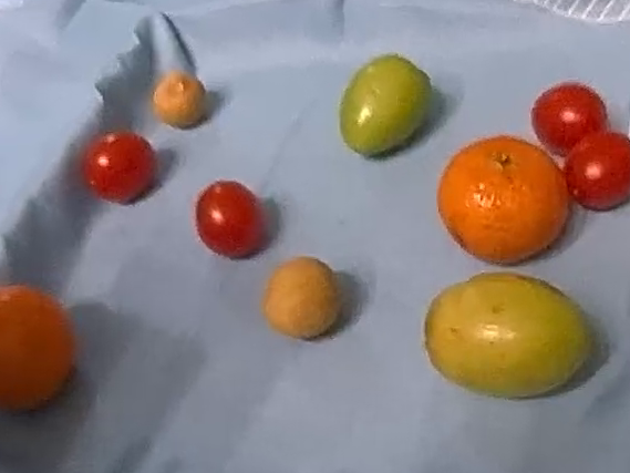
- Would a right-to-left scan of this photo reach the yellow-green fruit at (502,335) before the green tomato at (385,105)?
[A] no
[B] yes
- B
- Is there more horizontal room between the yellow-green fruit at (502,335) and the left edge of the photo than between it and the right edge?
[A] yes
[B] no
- A
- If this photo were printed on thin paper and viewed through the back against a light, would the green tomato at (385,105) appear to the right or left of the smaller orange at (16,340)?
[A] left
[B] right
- A
